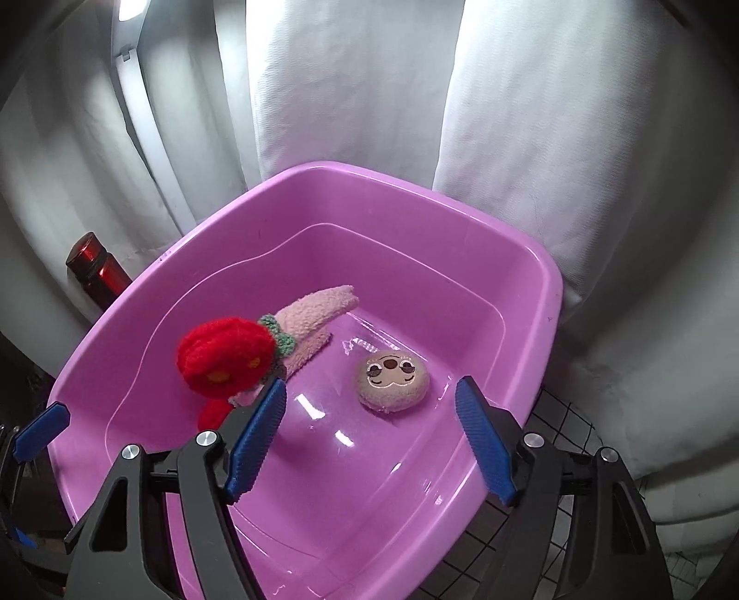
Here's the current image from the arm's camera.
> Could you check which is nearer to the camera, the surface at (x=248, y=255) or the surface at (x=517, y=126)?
The surface at (x=517, y=126)
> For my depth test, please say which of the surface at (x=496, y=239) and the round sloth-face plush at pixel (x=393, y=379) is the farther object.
The round sloth-face plush at pixel (x=393, y=379)
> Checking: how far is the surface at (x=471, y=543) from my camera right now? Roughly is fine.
Approximately 21 centimetres
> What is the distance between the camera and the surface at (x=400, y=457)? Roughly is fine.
Approximately 26 centimetres
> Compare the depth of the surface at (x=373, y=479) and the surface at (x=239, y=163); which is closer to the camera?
The surface at (x=373, y=479)
